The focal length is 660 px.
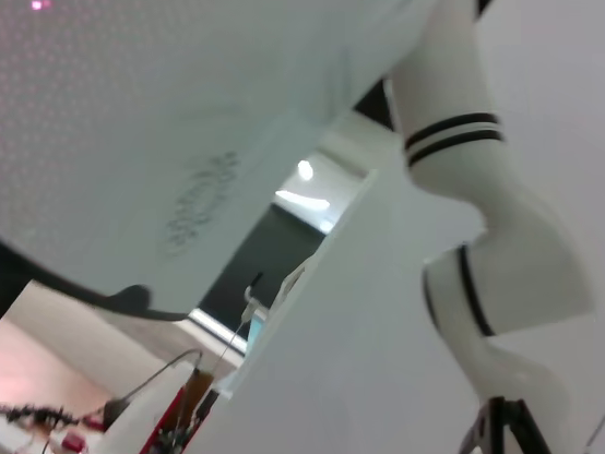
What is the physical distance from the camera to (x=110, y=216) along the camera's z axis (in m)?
0.22

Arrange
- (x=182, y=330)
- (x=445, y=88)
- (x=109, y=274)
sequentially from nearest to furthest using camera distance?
(x=109, y=274)
(x=445, y=88)
(x=182, y=330)

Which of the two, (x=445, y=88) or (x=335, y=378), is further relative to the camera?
(x=335, y=378)

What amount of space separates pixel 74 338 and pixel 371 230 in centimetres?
235.7

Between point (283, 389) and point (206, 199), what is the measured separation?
1.803 feet

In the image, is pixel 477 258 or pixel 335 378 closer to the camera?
pixel 477 258

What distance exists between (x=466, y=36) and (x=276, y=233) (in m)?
3.21

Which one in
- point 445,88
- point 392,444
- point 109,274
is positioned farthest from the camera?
point 392,444

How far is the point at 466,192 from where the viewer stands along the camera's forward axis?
418 millimetres

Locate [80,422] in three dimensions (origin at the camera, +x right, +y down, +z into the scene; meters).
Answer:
(-0.722, 0.638, 2.146)

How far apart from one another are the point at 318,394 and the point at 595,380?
1.005 ft

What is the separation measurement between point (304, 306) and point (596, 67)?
44.9 cm

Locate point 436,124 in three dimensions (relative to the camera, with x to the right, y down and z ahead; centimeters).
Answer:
(8.3, -6.4, 41.6)

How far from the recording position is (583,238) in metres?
0.76

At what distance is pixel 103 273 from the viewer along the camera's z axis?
23.5cm

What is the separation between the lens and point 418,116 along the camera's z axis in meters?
0.42

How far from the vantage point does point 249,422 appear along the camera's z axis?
0.78 m

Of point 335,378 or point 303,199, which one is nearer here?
point 335,378

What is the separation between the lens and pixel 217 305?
357.8 centimetres

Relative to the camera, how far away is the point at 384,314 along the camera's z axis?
78.4cm

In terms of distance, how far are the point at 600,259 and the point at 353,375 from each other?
12.15 inches

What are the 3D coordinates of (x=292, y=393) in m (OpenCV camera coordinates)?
(-0.012, 0.198, 0.781)

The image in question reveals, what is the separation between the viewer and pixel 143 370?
9.374 ft
